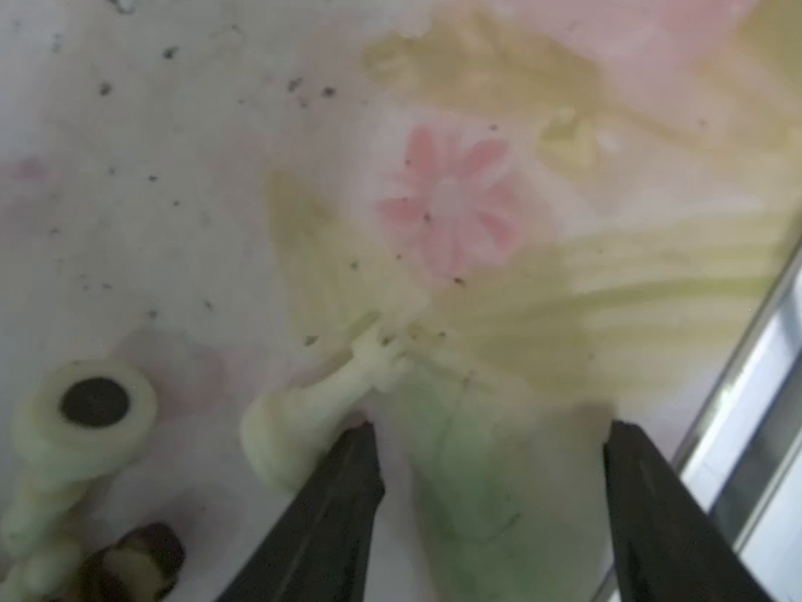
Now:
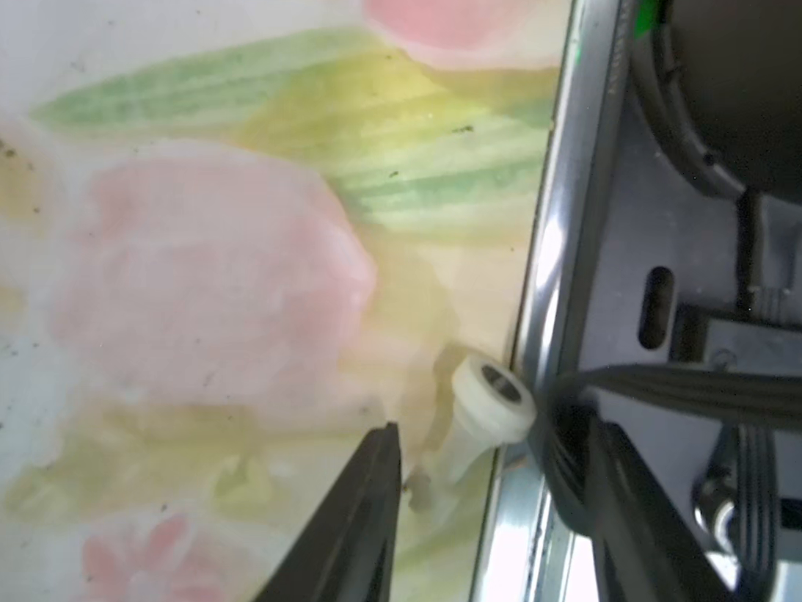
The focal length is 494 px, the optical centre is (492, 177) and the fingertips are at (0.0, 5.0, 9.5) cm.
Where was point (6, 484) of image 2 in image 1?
[369, 39]
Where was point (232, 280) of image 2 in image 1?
out of view
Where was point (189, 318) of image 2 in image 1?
out of view
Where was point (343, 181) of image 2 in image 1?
out of view
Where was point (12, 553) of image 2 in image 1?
[353, 105]
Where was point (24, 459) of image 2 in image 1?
[392, 23]
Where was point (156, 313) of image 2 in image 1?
out of view
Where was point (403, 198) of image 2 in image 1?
out of view
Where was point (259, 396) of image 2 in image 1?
[613, 61]
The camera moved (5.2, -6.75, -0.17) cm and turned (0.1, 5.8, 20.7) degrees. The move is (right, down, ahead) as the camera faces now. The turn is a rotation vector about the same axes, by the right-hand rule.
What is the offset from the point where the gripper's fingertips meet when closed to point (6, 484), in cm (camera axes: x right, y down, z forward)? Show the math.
In image 1: (369, 39)
Lens distortion: small
Without the rotation = (369, 39) rotated by (-0.1, -5.8, -20.7) degrees = (273, 98)
Parallax in y = 98 - 484 = -386 px
Pixels from centre = 98 - 177 = -79 px
Depth = (focal length · move down - pixels from centre · move ahead) / parallax = (494 · (-6.75) - (-79) · (-0.17)) / (-386) = (-3334.5 - 13.43) / (-386) = -3347.93 / (-386) = 8.7 cm
Right of the camera ≈ -8.5 cm
Down from the camera ≈ 5.1 cm
From the fingertips = (right, down, depth) - fingertips = (-8.5, 5.1, 8.7) - (0.0, 5.0, 9.5) = (-8.5, 0.1, -0.8) cm
Would closing now pinch that exact spot? no
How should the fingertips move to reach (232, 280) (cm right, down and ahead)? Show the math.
In image 1: out of view, so can't triangulate
Estimated depth ≈ 9.9 cm
Right of the camera ≈ -5.2 cm
Down from the camera ≈ 1.9 cm
From the fingertips = (right, down, depth) - fingertips = (-5.2, 1.9, 9.9) - (0.0, 5.0, 9.5) = (-5.2, -3.1, 0.4) cm
Would closing now pinch that exact spot? no
